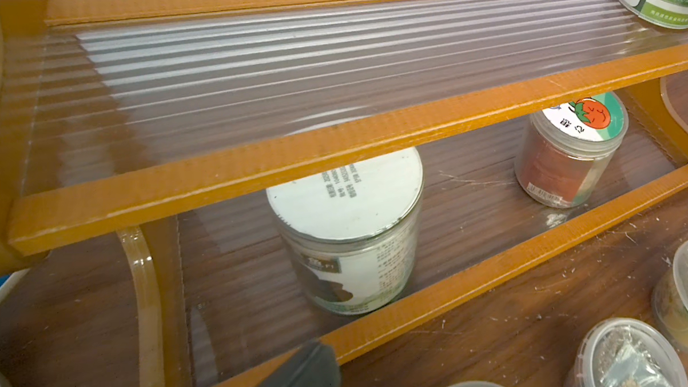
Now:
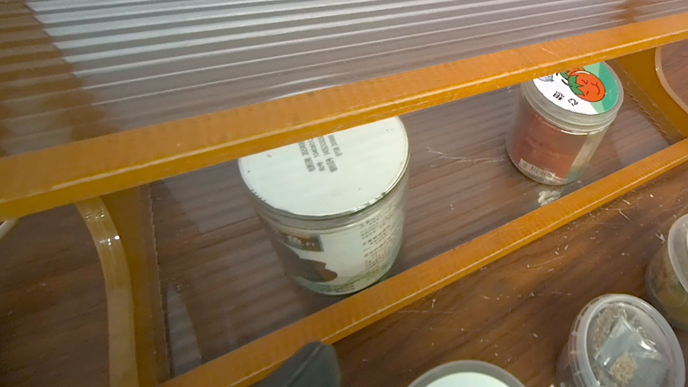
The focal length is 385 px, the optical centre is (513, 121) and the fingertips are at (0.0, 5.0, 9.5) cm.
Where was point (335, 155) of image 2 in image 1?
[354, 182]
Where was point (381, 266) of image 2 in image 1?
[394, 287]
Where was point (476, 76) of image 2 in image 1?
[488, 109]
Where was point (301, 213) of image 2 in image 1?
[322, 237]
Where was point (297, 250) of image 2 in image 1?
[316, 271]
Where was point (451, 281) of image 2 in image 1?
[461, 302]
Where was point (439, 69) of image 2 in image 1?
[453, 101]
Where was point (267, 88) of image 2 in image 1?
[295, 121]
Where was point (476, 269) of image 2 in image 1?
[485, 291]
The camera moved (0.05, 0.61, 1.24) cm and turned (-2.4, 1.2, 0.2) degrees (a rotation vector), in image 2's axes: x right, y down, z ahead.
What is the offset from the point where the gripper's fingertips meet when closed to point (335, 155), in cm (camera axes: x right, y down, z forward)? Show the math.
Same point in image 1: (354, 182)
Lens distortion: small, but non-square pixels can throw off triangulation
Depth by eye ≈ 20.3 cm
Right of the camera = (x - centre x) · depth / focal length = (335 - 513) · 20.3 / 385 = -9.4 cm
Down from the camera = (y - centre y) · depth / focal length = (155 - 121) · 20.3 / 385 = 1.8 cm
From the fingertips = (right, down, depth) - fingertips = (-9.4, 1.8, 20.3) - (0.0, 5.0, 9.5) = (-9.4, -3.2, 10.8) cm
Between the fingers? no
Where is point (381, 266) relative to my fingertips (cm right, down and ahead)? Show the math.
Same point in image 1: (394, 287)
Lens distortion: small
With the camera's turn undone = (394, 287) rotated by (2.4, -1.2, -0.2) degrees = (388, 270)
Shift in x = 388 - 381 = 7 px, too small to triangulate
Depth by eye ≈ 25.7 cm
Right of the camera ≈ -8.8 cm
Down from the camera ≈ 9.0 cm
From the fingertips = (right, down, depth) - fingertips = (-8.8, 9.0, 25.7) - (0.0, 5.0, 9.5) = (-8.8, 4.0, 16.2) cm
Between the fingers? no
